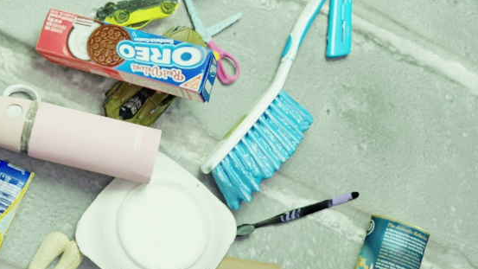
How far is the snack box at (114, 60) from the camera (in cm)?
92.9
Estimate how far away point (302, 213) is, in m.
1.01
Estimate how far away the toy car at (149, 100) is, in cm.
97.3
